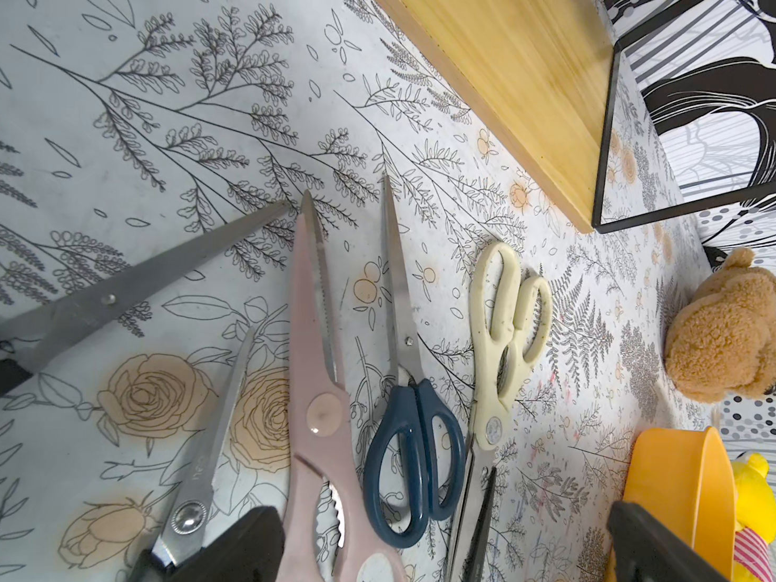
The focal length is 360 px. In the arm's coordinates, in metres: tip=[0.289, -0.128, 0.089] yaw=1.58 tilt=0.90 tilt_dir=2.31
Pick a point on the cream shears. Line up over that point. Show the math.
Cream shears: at (500, 350)
Spot straight below the gripper: (320, 459)
Gap right in the picture ≈ 0.115 m
Gap up in the picture ≈ 0.041 m
Picture right, in the arm's axes = (cos(yaw), sin(yaw)) = (cos(1.58), sin(1.58)) = (-0.009, 1.000)
Picture up, in the arm's axes = (-sin(yaw), cos(yaw)) = (-1.000, -0.009)
Move = gap right · picture right + gap up · picture up = 0.115 · (-0.009, 1.000) + 0.041 · (-1.000, -0.009) = (-0.042, 0.115) m
New position = tip + move = (0.289, -0.128) + (-0.042, 0.115) = (0.247, -0.013) m
Length of the move = √((-0.042)² + 0.115²) = 0.122 m
Lined up before moving (within 0.02 m)? 0.122 ≥ 0.02, so no
